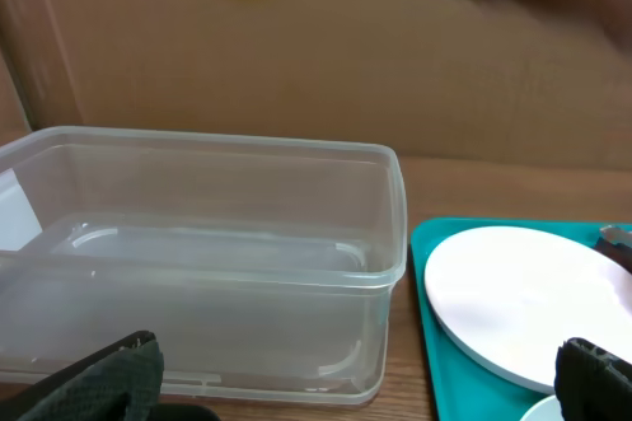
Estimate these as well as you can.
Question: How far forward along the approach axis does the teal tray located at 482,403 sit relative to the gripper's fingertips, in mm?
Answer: roughly 114 mm

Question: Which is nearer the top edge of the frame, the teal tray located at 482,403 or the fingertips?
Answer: the fingertips

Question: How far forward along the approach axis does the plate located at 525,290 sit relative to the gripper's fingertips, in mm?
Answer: roughly 220 mm

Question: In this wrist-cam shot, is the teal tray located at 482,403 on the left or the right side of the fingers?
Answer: right

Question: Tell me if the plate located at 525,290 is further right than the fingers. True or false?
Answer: true

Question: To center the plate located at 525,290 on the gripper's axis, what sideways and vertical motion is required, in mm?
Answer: 143 mm to the right / 149 mm down

